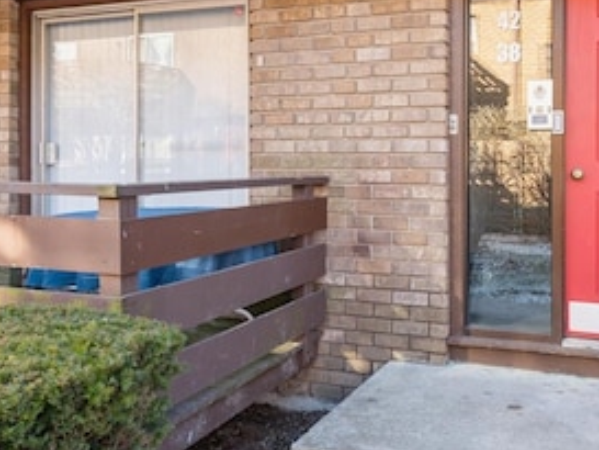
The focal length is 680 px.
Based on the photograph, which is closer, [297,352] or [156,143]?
[297,352]

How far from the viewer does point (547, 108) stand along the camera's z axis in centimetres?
338

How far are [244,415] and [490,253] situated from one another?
5.29 feet

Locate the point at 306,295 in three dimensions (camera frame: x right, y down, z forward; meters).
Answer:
(0.05, 0.38, 3.67)

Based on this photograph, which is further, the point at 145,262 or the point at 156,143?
the point at 156,143

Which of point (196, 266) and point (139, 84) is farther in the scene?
point (139, 84)

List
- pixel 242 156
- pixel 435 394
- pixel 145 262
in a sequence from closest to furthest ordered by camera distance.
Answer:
pixel 145 262 < pixel 435 394 < pixel 242 156

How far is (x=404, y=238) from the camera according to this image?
356cm

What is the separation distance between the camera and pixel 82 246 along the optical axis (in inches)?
96.1

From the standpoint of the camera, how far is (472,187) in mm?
3546

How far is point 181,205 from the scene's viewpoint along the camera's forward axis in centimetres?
457

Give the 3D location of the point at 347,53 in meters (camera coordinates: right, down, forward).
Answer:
(0.28, -0.93, 3.68)

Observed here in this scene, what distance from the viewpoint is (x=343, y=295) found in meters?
3.74

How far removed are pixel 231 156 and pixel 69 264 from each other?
1.99 meters

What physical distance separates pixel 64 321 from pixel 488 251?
226cm

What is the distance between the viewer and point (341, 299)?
375 centimetres

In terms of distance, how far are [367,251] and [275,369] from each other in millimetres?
802

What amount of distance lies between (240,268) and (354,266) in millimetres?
864

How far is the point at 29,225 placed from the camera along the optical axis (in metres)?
2.55

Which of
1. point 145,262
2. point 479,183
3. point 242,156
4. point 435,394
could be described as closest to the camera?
point 145,262

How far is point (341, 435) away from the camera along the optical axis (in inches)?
99.0

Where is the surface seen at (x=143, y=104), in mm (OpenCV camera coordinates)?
(-1004, -795, 4595)

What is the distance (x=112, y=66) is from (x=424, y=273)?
258 centimetres
